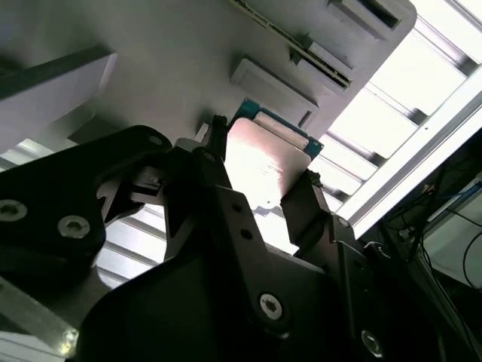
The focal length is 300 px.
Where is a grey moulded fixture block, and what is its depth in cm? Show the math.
Pixel: (266, 88)
Opposite edges: (236, 69), (309, 117)
Apparent size = sqrt((309 - 236)^2 + (117 - 69)^2) = 87 px
Real size: about 5.5 cm
Distance from the camera = focal length * real size / apparent size = 300 * 5.5 / 87 = 19.0 cm
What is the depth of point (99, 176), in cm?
8.1
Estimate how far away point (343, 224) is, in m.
0.119
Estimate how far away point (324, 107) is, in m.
0.197
